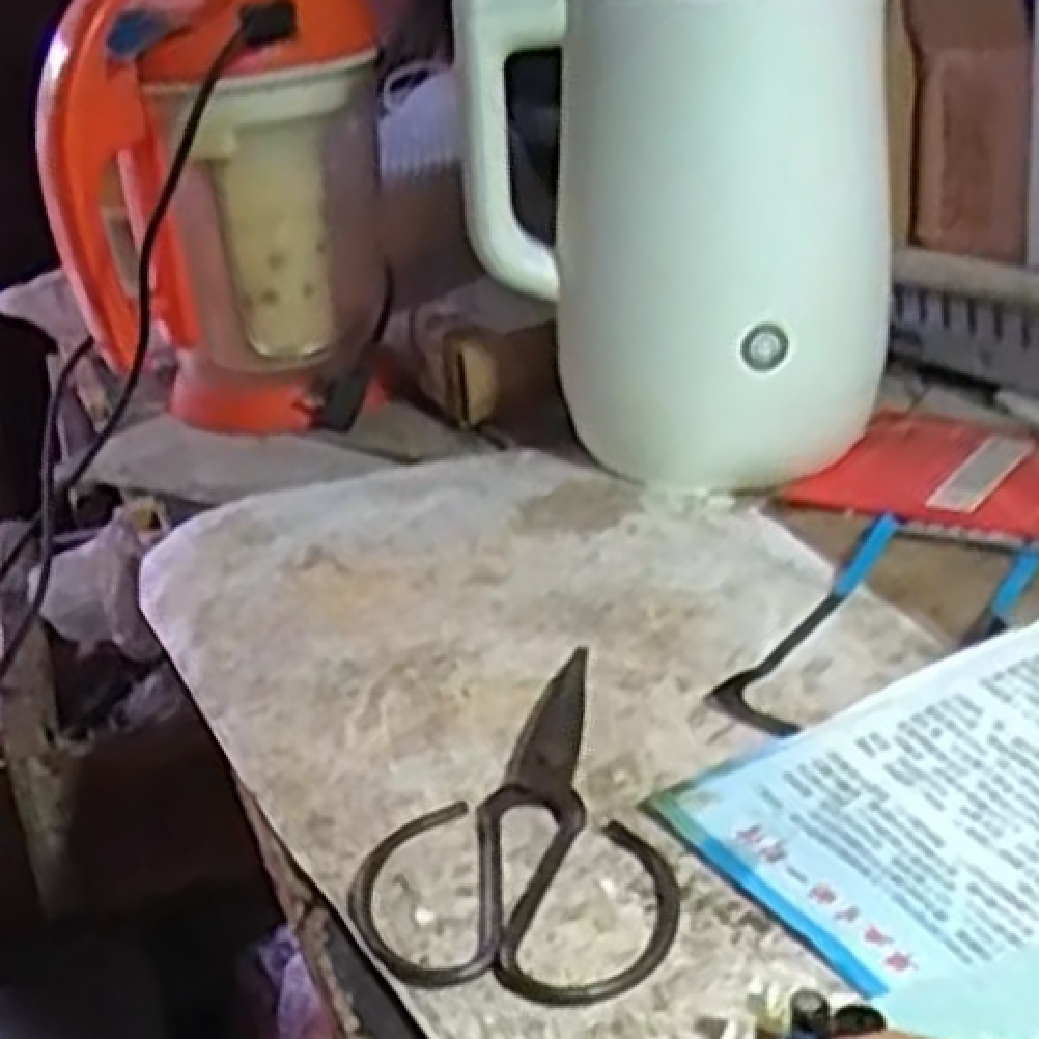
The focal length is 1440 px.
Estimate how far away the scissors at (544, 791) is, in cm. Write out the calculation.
Edge pixels: (347, 907), (587, 672)
True span parallel to the image plane ≈ 12.0 cm
Span in pixels = √((587 − 347)² + (907 − 672)²) = 336 px
Distance = focal length × true span ÷ span in pixels = 1440 × 12.0 ÷ 336 = 51.4 cm
